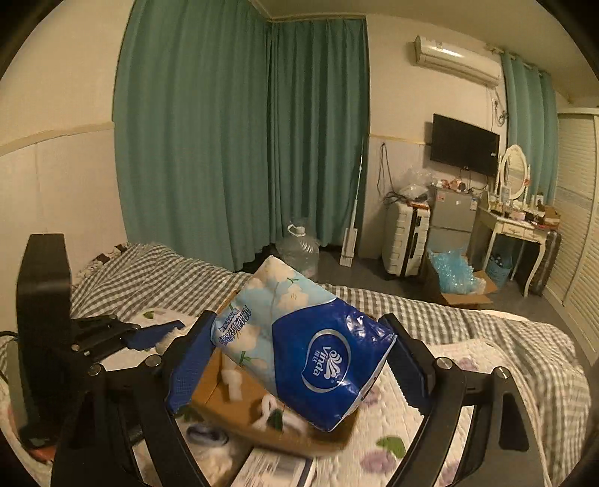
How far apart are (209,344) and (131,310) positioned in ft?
1.53

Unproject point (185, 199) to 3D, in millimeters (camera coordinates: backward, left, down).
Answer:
(-1116, 612, -276)

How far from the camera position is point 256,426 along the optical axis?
0.24 m

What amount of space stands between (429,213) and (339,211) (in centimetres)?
89.1

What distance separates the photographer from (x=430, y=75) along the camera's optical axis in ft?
4.49

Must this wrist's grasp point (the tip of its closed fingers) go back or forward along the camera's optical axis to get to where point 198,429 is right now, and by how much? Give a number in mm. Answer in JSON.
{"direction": "forward", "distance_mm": 65}

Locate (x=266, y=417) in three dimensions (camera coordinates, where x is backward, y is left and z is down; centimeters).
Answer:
(-25.0, 4.4, 22.4)

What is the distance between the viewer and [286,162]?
2075 mm

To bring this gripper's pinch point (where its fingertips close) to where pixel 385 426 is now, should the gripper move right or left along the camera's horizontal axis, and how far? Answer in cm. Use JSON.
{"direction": "right", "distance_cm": 12.1}

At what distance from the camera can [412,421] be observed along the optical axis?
23.7cm

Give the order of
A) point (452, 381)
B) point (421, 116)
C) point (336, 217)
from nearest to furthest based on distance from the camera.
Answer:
1. point (452, 381)
2. point (421, 116)
3. point (336, 217)

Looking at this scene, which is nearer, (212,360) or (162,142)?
(212,360)

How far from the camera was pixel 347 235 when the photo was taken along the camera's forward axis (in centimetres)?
210.1

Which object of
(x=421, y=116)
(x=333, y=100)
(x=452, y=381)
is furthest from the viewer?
(x=333, y=100)

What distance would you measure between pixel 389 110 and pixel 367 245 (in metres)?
1.31

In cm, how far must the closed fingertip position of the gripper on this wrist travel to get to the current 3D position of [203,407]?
18.0

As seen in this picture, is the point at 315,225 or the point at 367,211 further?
the point at 315,225

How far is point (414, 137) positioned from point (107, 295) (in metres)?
2.23

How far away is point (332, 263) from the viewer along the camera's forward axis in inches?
83.92

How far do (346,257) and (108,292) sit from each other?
6.341ft

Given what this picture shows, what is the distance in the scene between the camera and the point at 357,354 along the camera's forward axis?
0.264 feet

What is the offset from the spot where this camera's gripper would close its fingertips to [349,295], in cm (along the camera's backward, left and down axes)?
(-37.6, -11.2, 6.4)

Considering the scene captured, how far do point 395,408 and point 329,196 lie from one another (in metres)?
2.01

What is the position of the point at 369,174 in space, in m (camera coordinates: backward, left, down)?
(-1.934, -0.631, -0.690)

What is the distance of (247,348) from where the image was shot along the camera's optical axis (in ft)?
0.30

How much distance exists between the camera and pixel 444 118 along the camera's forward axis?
1454 millimetres
